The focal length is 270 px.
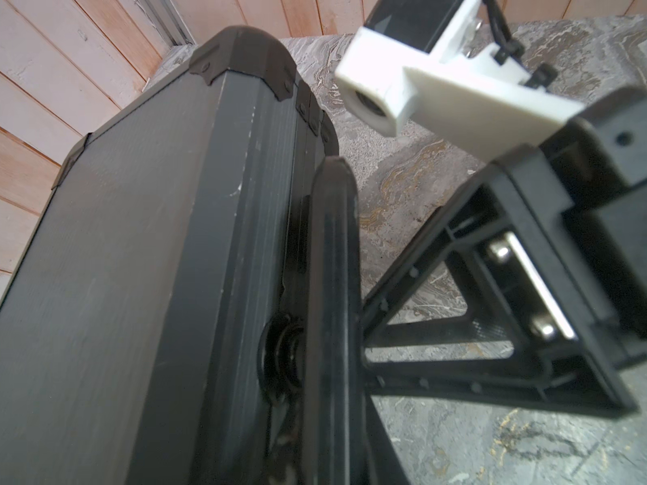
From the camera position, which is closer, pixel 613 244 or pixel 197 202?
pixel 613 244

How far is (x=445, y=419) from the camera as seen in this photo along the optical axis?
0.181 m

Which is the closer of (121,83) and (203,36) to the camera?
(121,83)

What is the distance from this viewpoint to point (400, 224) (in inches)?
9.64

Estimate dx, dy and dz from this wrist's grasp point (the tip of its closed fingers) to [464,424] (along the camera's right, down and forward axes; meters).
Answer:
(0.092, 0.062, 0.084)

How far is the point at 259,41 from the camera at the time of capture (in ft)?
0.432

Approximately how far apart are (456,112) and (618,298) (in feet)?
0.239

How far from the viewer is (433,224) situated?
8.0 centimetres

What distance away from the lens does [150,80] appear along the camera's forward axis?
44.6 centimetres

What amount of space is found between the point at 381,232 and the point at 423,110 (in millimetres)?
140

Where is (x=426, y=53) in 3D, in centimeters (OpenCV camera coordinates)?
(3.6, -6.2, 9.6)

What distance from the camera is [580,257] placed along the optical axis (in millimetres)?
65

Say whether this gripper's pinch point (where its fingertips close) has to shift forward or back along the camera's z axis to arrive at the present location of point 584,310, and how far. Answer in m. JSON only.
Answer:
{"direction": "back", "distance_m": 0.030}

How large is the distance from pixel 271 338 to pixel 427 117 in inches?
4.11

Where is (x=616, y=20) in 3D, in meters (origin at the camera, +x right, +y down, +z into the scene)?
(0.307, -0.218, 0.281)

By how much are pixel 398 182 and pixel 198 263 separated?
21.4 centimetres

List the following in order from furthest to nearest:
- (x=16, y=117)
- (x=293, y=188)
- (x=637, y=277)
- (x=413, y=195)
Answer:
(x=16, y=117), (x=413, y=195), (x=293, y=188), (x=637, y=277)

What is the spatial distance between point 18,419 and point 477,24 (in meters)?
0.245

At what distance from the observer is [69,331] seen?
0.124 metres

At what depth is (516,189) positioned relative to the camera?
0.219ft

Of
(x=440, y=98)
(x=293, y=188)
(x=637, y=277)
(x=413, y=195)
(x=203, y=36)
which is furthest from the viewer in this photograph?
(x=203, y=36)

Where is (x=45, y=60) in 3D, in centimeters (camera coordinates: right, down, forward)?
(-33.8, -20.8, 34.4)

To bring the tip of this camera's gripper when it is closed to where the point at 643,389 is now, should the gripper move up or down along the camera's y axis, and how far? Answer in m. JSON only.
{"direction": "down", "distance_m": 0.034}

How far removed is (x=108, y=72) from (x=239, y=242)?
477mm

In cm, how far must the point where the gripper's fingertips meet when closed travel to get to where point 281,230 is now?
6.3

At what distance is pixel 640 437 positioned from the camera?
0.156 metres
